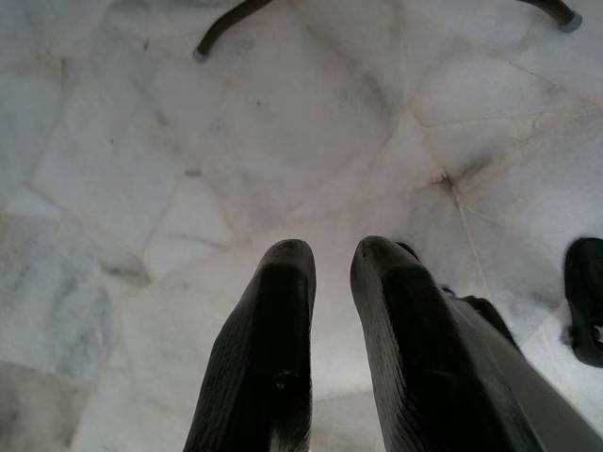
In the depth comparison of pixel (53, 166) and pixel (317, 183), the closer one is pixel (317, 183).
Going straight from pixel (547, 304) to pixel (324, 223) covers 38.5 cm.
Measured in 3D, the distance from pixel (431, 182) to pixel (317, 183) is 19.7 cm.
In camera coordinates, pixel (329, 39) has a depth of 69.7 cm.
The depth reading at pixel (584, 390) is 59.7 cm.
